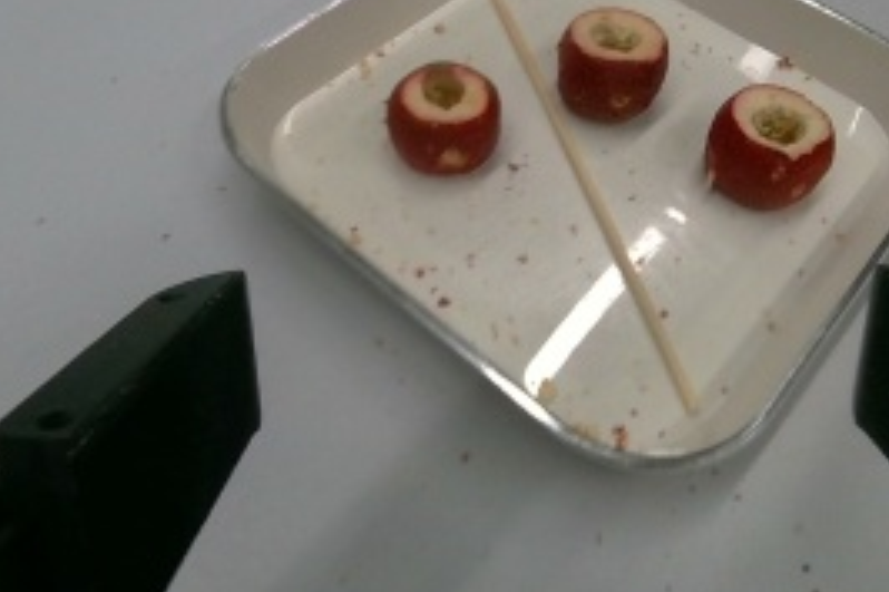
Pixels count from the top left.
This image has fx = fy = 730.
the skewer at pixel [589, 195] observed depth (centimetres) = 18.7
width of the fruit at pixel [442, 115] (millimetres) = 27
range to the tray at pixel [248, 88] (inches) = 7.3
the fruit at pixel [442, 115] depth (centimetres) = 17.6
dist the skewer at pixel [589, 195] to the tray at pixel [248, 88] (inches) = 3.6
